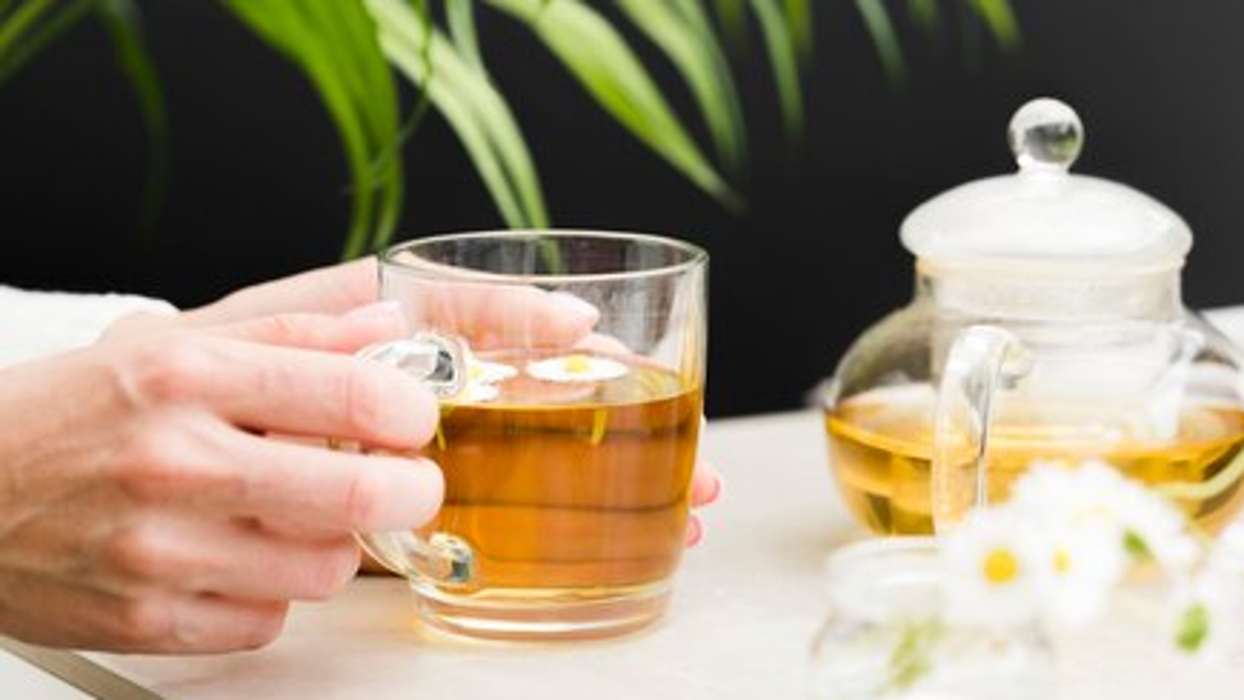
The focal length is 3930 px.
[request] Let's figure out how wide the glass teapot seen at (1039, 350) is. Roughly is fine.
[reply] Looks like 10 centimetres.
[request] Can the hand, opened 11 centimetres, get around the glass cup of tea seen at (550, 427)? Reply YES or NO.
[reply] YES.
